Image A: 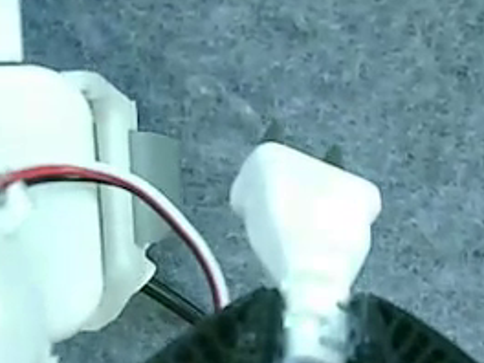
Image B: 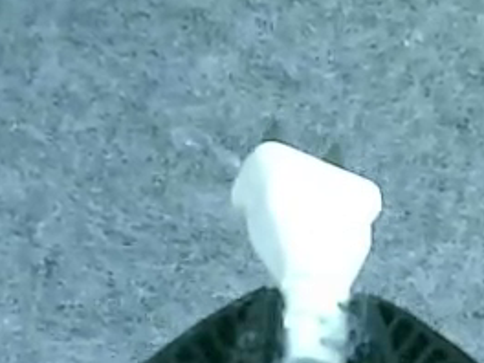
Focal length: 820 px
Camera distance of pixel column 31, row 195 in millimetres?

approximately 223 mm

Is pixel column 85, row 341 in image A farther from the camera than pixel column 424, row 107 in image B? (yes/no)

yes

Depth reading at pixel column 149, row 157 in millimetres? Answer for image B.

approximately 220 mm

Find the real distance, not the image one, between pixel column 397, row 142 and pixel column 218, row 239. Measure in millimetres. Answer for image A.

approximately 58 mm

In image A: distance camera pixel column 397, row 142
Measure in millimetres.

approximately 231 mm

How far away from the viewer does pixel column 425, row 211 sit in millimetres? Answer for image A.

approximately 235 mm

